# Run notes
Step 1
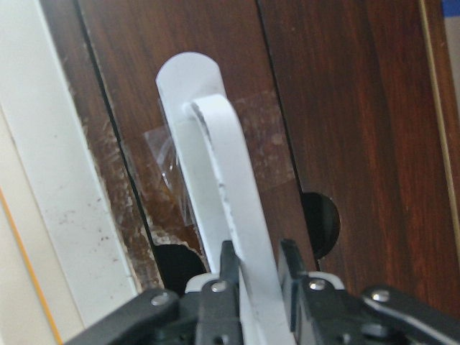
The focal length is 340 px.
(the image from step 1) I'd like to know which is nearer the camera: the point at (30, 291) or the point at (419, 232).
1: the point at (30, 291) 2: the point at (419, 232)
1: the point at (30, 291)
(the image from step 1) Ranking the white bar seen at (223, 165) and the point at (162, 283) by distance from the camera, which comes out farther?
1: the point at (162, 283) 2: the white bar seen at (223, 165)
1: the point at (162, 283)
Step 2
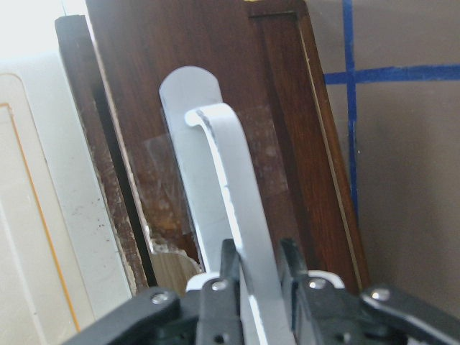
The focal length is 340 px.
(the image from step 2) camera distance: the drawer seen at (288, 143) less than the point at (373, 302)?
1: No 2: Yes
1: No
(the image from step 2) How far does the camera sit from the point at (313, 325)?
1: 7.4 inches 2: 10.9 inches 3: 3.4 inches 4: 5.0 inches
3: 3.4 inches
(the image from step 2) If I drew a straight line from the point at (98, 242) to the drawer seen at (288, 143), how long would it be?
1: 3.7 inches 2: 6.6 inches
2: 6.6 inches
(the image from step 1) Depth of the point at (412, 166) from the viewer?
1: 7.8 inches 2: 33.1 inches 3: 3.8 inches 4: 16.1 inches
1: 7.8 inches
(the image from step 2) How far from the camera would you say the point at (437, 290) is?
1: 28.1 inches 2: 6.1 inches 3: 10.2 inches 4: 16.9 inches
3: 10.2 inches
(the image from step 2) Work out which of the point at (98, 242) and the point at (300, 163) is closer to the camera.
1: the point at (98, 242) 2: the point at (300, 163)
1: the point at (98, 242)
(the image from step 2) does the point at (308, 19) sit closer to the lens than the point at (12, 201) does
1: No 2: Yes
1: No
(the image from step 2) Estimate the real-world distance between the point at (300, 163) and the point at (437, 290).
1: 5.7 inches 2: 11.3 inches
1: 5.7 inches
